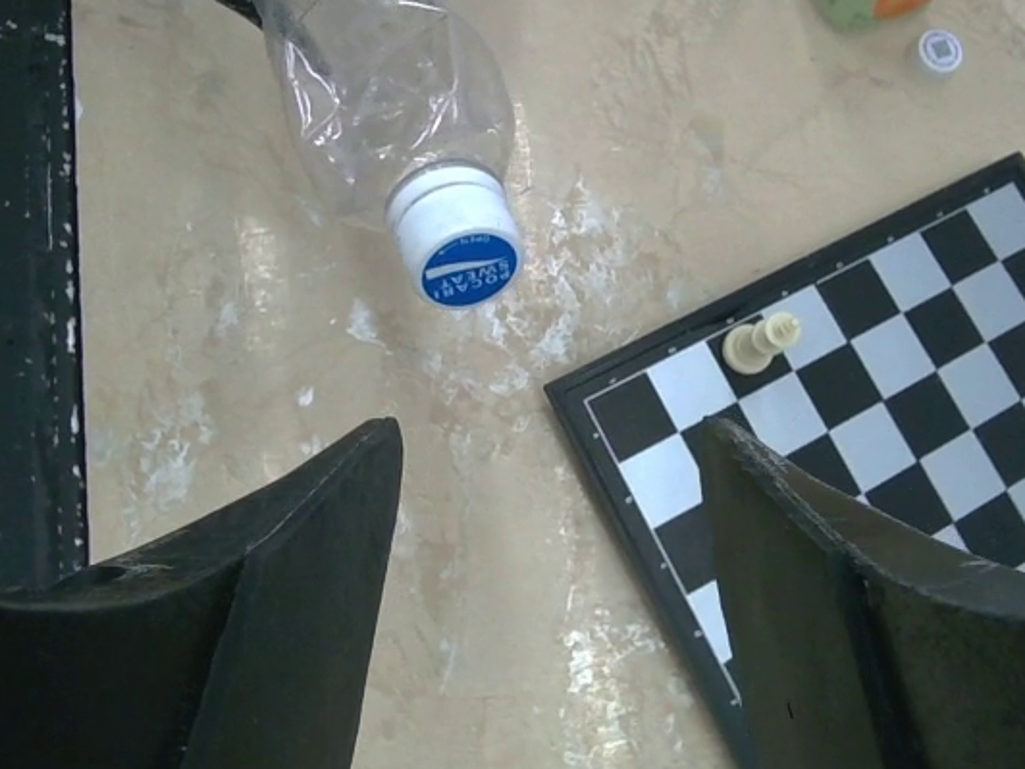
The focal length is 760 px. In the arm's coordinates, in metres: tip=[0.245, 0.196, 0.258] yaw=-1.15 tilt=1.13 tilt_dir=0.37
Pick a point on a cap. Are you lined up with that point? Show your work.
Cap: at (449, 216)
Going straight down, the gripper lands at: (496, 496)
Error right in the picture ≈ -0.021 m
Error up in the picture ≈ 0.053 m
Picture right, in the arm's axes = (cos(yaw), sin(yaw)) = (cos(-1.15), sin(-1.15)) = (0.408, -0.913)
Picture up, in the arm's axes = (-sin(yaw), cos(yaw)) = (0.913, 0.408)
Move = error right * picture right + error up * picture up = -0.021 * (0.408, -0.913) + 0.053 * (0.913, 0.408) = (0.040, 0.041) m
New position = tip + move = (0.245, 0.196) + (0.040, 0.041) = (0.285, 0.237) m
Distance to move = sqrt(0.040^2 + 0.041^2) = 0.057 m
Lined up (within 0.02 m)? 0.057 >= 0.02, so no
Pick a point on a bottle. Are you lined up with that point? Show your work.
Bottle: at (401, 120)
Going straight down, the gripper lands at: (496, 496)
Error right in the picture ≈ -0.035 m
Error up in the picture ≈ 0.085 m
Picture right, in the arm's axes = (cos(yaw), sin(yaw)) = (cos(-1.15), sin(-1.15)) = (0.408, -0.913)
Picture up, in the arm's axes = (-sin(yaw), cos(yaw)) = (0.913, 0.408)
Move = error right * picture right + error up * picture up = -0.035 * (0.408, -0.913) + 0.085 * (0.913, 0.408) = (0.063, 0.067) m
New position = tip + move = (0.245, 0.196) + (0.063, 0.067) = (0.308, 0.263) m
Distance to move = sqrt(0.063^2 + 0.067^2) = 0.092 m
Lined up (within 0.02 m)? 0.092 >= 0.02, so no
